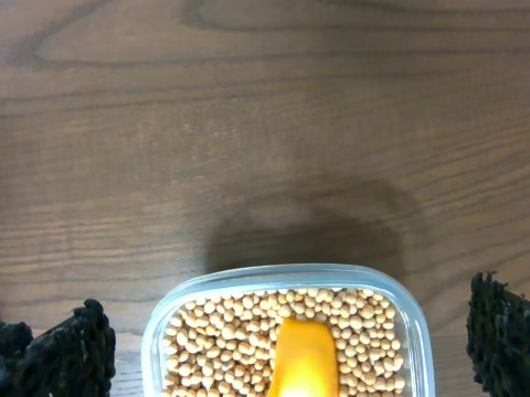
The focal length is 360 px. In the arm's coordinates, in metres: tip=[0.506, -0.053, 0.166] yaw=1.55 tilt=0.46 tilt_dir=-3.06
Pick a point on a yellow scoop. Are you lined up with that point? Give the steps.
Yellow scoop: at (306, 378)
Spot straight below the gripper: (287, 263)
Gap right in the image: about 0.011 m
Gap up in the image: about -0.057 m
Image right, in the arm's axes = (cos(yaw), sin(yaw)) = (cos(1.55), sin(1.55)) = (0.021, 1.000)
Image up, in the arm's axes = (-sin(yaw), cos(yaw)) = (-1.000, 0.021)
Move = gap right * image right + gap up * image up = 0.011 * (0.021, 1.000) + (-0.057) * (-1.000, 0.021) = (0.057, 0.010) m
Goal = tip + move = (0.506, -0.053) + (0.057, 0.010) = (0.563, -0.043) m
Distance to move = sqrt(0.057^2 + 0.010^2) = 0.058 m
Lined up (within 0.02 m)? 0.058 >= 0.02, so no
